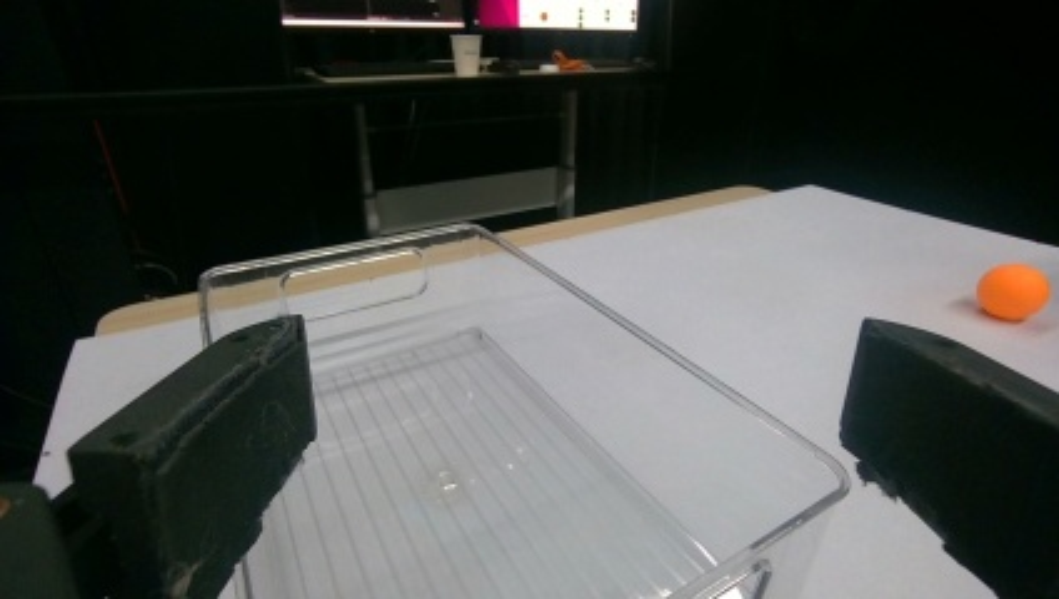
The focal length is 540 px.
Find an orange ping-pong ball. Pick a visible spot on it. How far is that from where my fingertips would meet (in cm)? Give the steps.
Where the fingertips would meet: pixel (575, 335), depth ≈ 11.4 cm
Orange ping-pong ball: pixel (1012, 283), depth ≈ 38.9 cm
Ahead = object depth - fingertip depth = 38.9 - 11.4 = 27.5 cm
Right of the fingertips ≈ 33.9 cm
Down from the fingertips ≈ -2.0 cm
Distance = √(ahead² + right² + down²) = √(27.5² + 33.9² + (-2.0)²) = 43.7 cm
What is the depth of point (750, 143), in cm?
122.2
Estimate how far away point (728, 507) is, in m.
0.21
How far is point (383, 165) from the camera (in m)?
1.79
